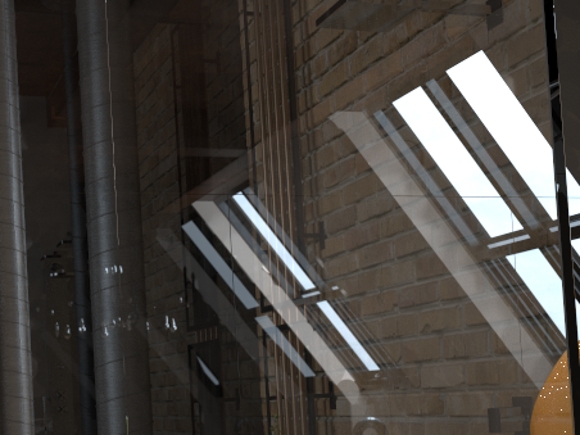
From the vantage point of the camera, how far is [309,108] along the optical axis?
120cm

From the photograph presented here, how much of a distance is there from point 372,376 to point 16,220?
2.52 metres

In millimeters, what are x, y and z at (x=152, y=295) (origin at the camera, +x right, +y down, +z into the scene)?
(-224, 128, 1861)

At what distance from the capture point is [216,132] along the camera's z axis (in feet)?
4.98

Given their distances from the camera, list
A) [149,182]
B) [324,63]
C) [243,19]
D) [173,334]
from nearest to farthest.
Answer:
1. [324,63]
2. [243,19]
3. [173,334]
4. [149,182]

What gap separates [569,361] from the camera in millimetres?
759

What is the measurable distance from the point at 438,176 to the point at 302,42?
342mm

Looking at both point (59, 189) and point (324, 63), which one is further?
point (59, 189)

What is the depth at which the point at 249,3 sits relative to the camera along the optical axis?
1386 millimetres

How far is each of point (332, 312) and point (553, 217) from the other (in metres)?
0.41

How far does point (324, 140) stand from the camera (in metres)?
1.17

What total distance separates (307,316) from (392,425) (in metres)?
0.23

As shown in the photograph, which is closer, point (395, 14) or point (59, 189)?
point (395, 14)

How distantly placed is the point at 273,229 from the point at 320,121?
0.59ft

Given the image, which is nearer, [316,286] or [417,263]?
[417,263]

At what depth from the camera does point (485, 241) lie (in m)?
0.86

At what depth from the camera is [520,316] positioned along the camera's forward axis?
816mm

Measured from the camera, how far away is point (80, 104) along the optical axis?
2420 mm

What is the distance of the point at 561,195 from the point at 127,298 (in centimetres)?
135

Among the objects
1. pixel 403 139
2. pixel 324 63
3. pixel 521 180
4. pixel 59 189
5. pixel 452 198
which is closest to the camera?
pixel 521 180

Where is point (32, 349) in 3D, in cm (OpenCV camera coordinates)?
(-71, 37, 316)

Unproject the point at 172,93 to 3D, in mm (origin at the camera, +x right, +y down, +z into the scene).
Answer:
(-173, -183, 1724)

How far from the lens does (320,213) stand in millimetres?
1179
